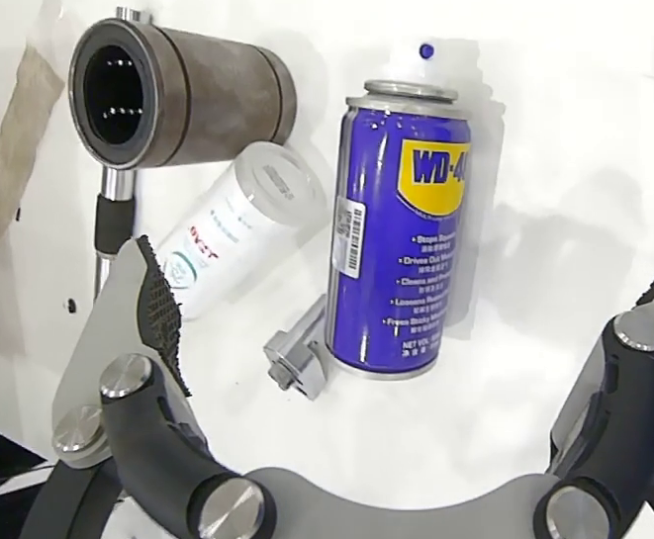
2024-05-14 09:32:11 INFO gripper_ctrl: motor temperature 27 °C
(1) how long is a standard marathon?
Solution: About 42.2 km
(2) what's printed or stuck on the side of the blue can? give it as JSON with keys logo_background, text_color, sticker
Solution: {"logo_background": "yellow", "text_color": "white", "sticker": "white barcode label"}
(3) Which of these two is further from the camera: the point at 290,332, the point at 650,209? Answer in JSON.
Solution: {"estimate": "point at 290,332"}
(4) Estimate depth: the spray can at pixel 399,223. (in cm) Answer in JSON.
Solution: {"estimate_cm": 15.1}
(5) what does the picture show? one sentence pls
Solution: A robot-style gripper's view of a white surface with a blue WD-40 can, a whitish plastic bottle, a small metal part and a tool with a hollow metal cylinder on it.
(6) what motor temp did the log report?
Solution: The log reported a motor temperature of 27 °C.
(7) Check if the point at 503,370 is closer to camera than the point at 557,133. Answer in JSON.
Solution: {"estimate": false}
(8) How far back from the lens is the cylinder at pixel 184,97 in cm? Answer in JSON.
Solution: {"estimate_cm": 16.2}
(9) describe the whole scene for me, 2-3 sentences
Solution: A gripper with grey and black linkages is open over a white surface. In front of it are a blue WD-40 can, a translucent white bottle lying on its side, and a small silver metal part. A hammer-like tool with a thick hollow metal head is at the upper left.
